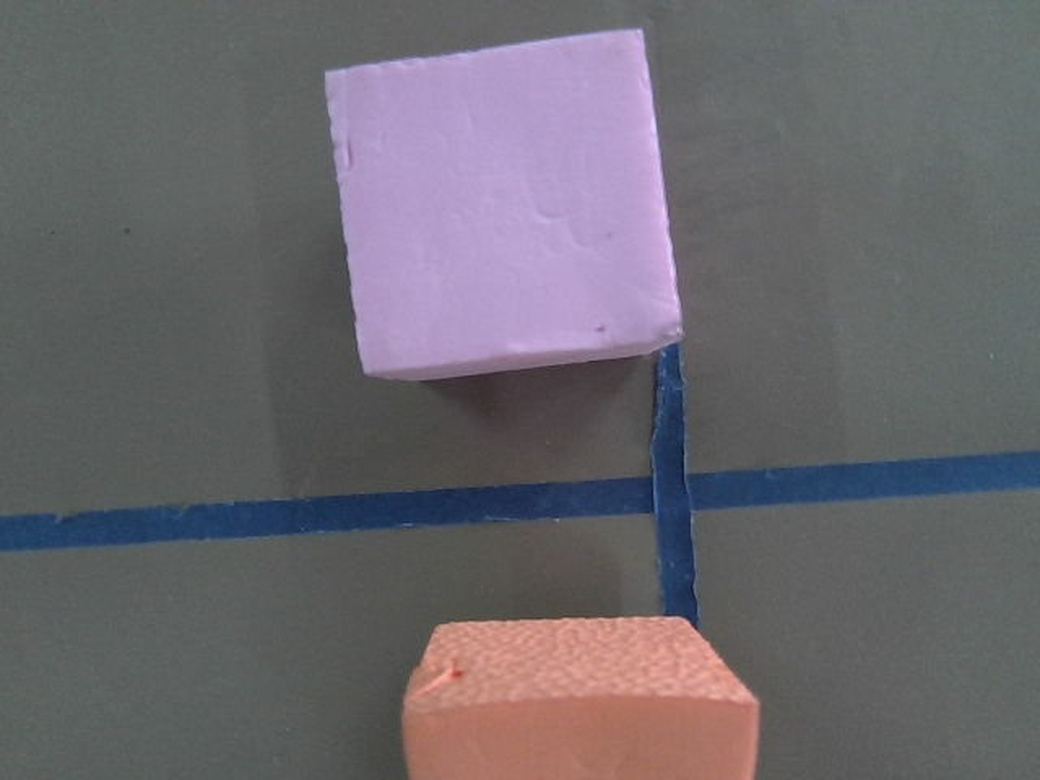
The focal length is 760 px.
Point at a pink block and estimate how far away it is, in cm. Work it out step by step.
Pixel: (499, 169)
Endpoints: (345, 229), (662, 188)
Size in the image = sqrt((662 - 345)**2 + (229 - 188)**2) = 320 px
True size ~ 6.1 cm
Distance = focal length * true size / size in the image = 760 * 6.1 / 320 = 14.5 cm
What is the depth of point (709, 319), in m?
0.20
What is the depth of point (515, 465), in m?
0.20
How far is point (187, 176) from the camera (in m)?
0.21
